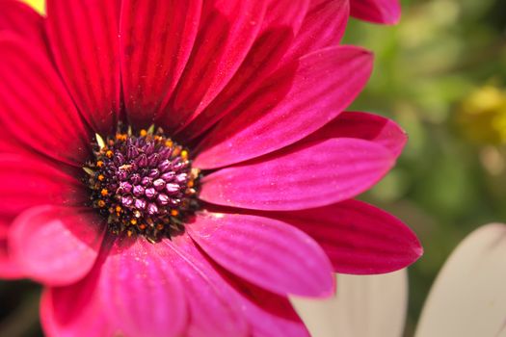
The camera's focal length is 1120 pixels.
How wide does the hand have to open to take the magenta petal seen at [300, 176]?
0.7 cm
How long is the magenta petal seen at [300, 176] from one end to the other?
2.1 cm
